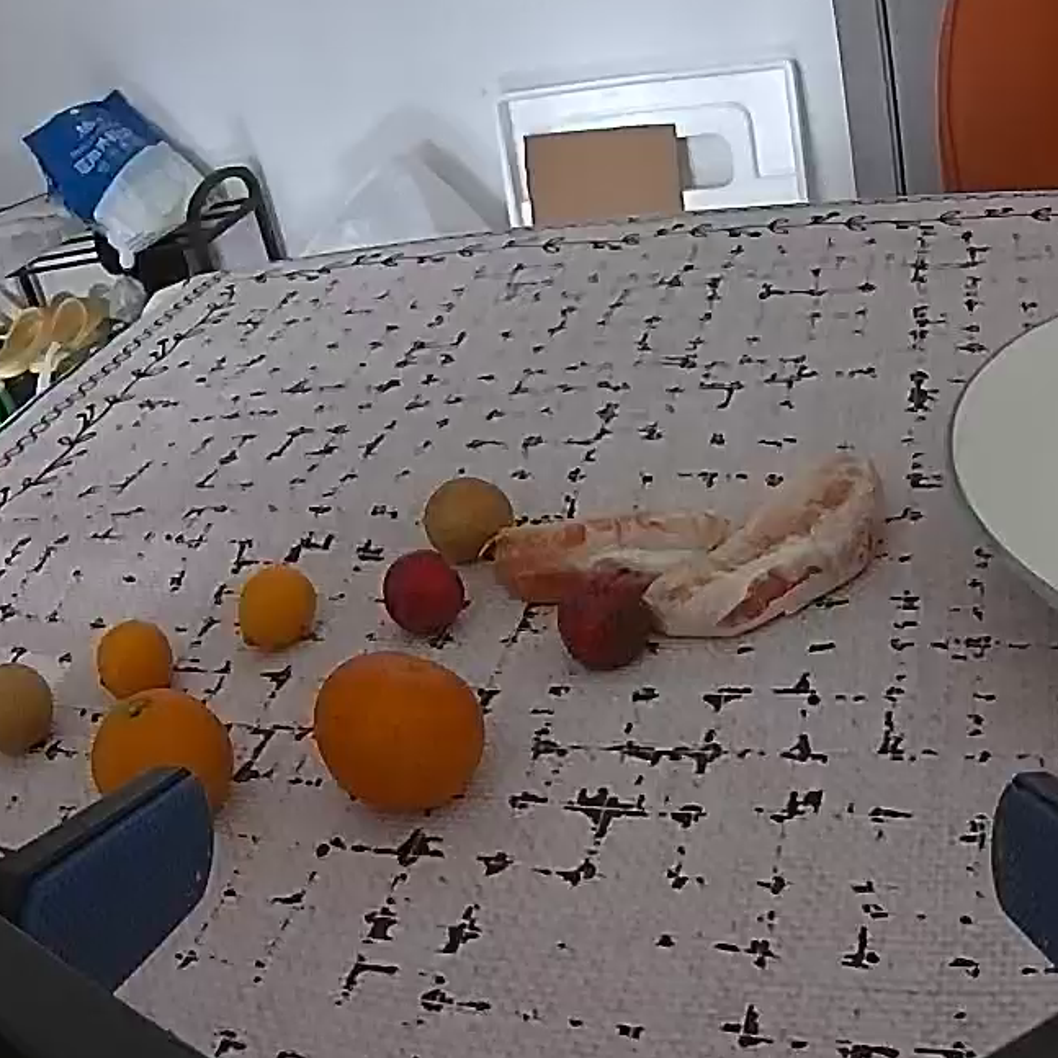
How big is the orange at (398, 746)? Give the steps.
Real size ≈ 3.9 cm
Opposite edges: (398, 653), (398, 811)
Size in pixels = 811 - 653 = 158 px
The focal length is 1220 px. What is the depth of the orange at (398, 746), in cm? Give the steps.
Distance = focal length × real size / size in pixels = 1220 × 3.9 / 158 = 30.1 cm
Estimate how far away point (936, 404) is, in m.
0.410
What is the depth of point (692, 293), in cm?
52.5
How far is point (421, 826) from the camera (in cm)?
29.0
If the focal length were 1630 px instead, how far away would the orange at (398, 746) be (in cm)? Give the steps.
Distance = focal length × real size / size in pixels = 1630 × 3.9 / 158 = 40.2 cm
